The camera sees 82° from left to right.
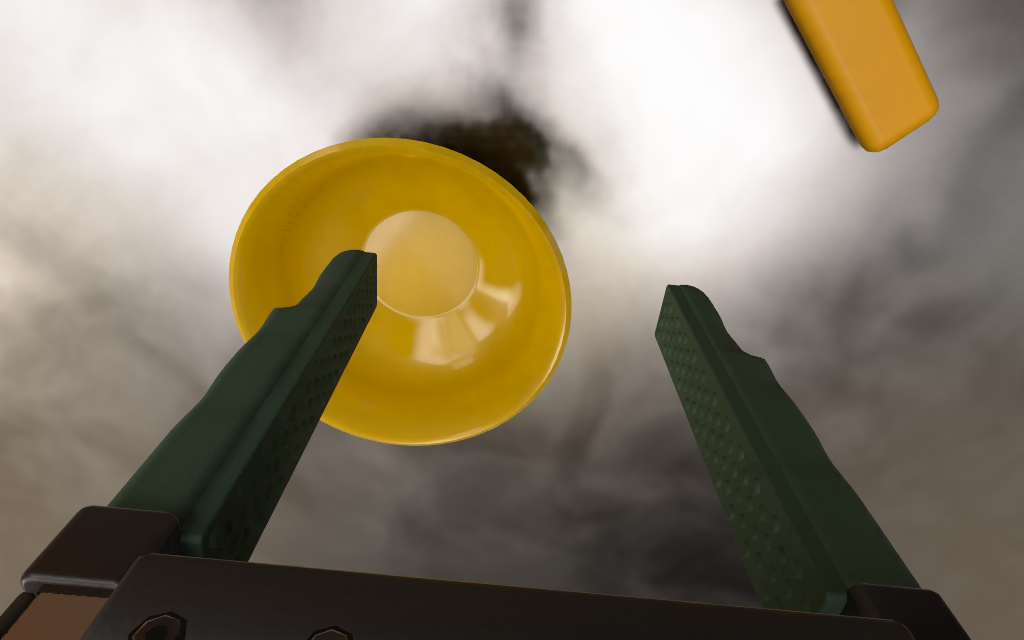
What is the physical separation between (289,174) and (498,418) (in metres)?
0.11

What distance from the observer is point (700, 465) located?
30.2 centimetres

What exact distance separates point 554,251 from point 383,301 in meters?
0.09

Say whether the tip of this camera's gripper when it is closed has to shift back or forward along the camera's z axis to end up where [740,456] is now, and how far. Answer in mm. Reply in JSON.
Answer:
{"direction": "back", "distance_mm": 62}

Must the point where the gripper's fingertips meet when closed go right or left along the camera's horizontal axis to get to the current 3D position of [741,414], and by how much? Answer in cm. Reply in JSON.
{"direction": "right", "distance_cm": 4.1}

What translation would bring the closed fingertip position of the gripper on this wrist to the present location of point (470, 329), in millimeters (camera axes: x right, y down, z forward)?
(-20, 11, 86)

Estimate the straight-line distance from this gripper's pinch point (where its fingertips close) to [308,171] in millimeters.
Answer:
81

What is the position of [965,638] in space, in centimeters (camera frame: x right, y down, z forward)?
(5.5, 3.9, 7.1)

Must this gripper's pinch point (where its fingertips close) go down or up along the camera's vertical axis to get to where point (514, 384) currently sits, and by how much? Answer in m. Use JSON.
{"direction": "down", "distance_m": 0.033}

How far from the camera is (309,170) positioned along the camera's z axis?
187 millimetres

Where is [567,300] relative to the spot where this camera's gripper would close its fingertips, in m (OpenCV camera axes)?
(0.017, 0.000, 0.035)

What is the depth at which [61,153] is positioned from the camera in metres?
0.23

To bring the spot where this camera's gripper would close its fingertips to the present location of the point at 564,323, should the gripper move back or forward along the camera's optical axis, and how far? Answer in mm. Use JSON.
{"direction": "forward", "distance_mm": 39}

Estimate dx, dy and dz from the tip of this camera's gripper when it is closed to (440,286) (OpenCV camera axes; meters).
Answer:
(-0.033, -0.007, 0.082)

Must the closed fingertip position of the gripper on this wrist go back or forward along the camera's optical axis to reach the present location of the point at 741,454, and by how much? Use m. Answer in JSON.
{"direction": "back", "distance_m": 0.062}

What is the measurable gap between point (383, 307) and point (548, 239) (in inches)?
3.69

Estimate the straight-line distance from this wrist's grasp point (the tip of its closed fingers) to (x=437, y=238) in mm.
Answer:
83

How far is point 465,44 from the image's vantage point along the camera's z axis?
0.698 feet

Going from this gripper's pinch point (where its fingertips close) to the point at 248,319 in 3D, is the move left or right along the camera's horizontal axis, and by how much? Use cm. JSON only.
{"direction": "left", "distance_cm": 9.7}

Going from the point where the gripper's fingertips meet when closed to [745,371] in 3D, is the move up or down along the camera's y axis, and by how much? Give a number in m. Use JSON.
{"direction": "down", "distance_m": 0.018}
